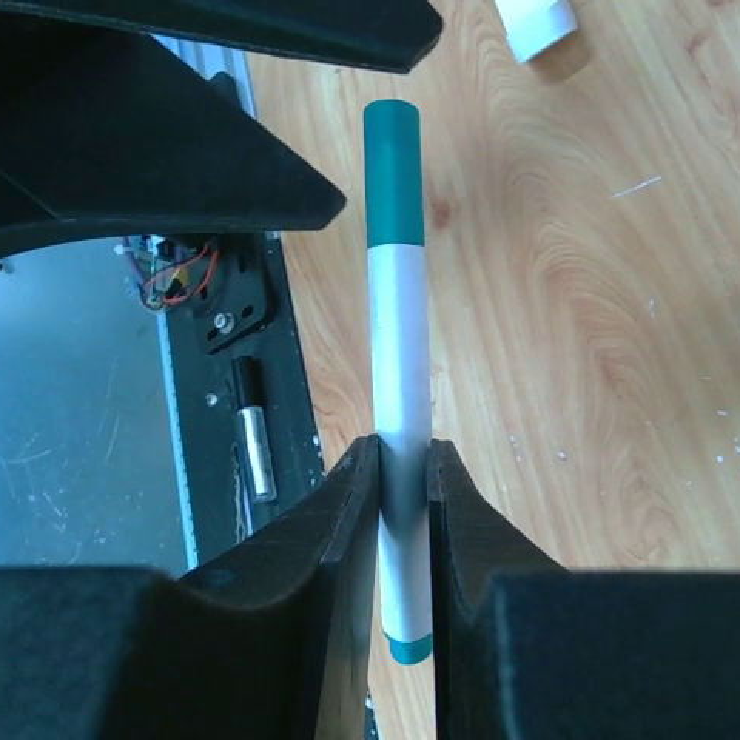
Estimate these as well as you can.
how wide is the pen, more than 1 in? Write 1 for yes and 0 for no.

0

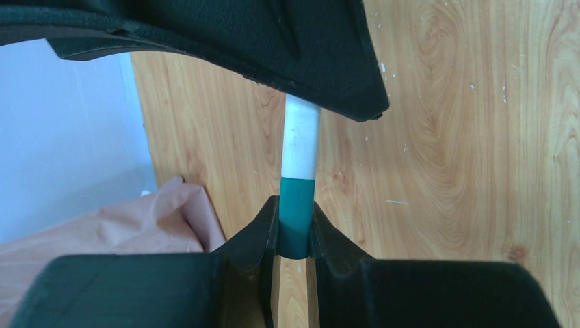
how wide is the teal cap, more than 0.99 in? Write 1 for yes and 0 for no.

0

